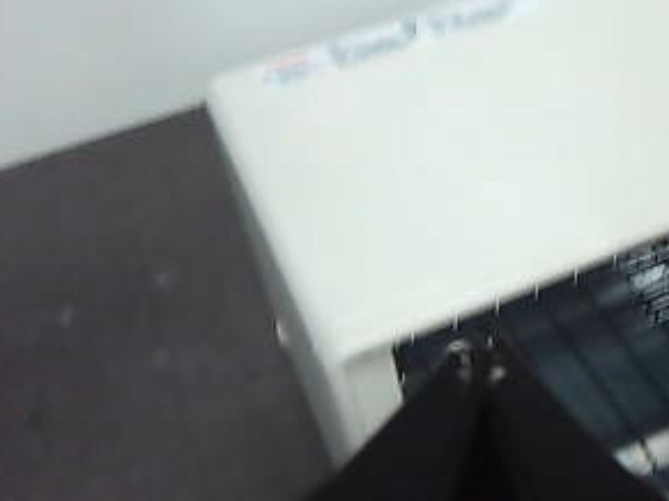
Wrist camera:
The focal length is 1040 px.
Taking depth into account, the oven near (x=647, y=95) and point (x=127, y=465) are 14.2 in apart.
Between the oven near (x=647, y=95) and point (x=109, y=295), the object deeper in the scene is point (x=109, y=295).
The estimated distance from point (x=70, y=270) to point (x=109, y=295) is 1.7 in.
